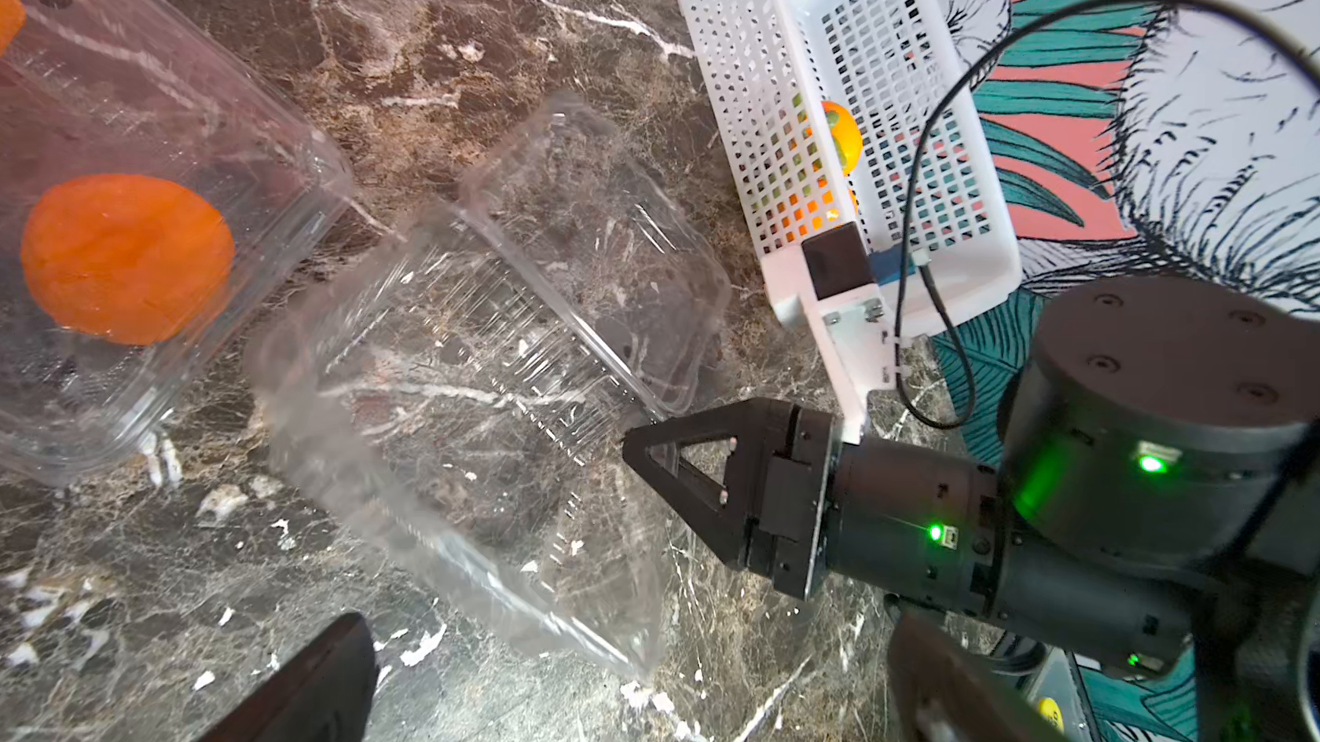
In real life, the one that is shorter in length out of the orange near (129, 250) and the container near (453, 378) is the orange.
The vertical direction in the picture that takes the orange near (129, 250) to the container near (453, 378) is down.
If the orange near (129, 250) were picked up and set down at the container near (453, 378), it would have traveled across the image to the right.
toward the orange near (129, 250), the camera-relative depth direction for the container near (453, 378): closer
